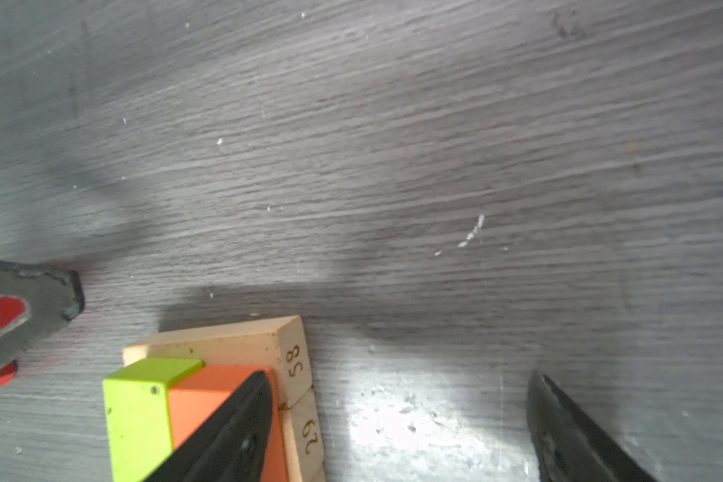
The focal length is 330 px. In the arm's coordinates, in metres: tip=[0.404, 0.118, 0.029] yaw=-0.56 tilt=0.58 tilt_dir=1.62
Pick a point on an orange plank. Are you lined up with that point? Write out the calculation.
Orange plank: pixel (199, 393)
Going straight down, the gripper lands at: (413, 364)
Error right in the picture: about -0.053 m
Error up in the picture: about -0.002 m
Picture right, in the arm's axes = (cos(yaw), sin(yaw)) = (cos(-0.56), sin(-0.56)) = (0.847, -0.531)
Picture up, in the arm's axes = (-sin(yaw), cos(yaw)) = (0.531, 0.847)
Move = error right * picture right + error up * picture up = -0.053 * (0.847, -0.531) + (-0.002) * (0.531, 0.847) = (-0.046, 0.026) m
Goal = tip + move = (0.404, 0.118) + (-0.046, 0.026) = (0.358, 0.144) m
Length of the move = sqrt((-0.046)^2 + 0.026^2) = 0.053 m
Lined up (within 0.02 m)? 0.053 >= 0.02, so no
